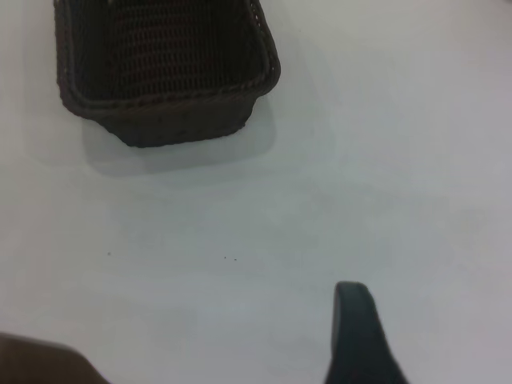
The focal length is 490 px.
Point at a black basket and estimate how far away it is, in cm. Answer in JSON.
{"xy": [160, 104], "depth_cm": 42.5}
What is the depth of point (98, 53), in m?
0.543
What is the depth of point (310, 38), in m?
0.622
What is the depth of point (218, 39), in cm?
59.0
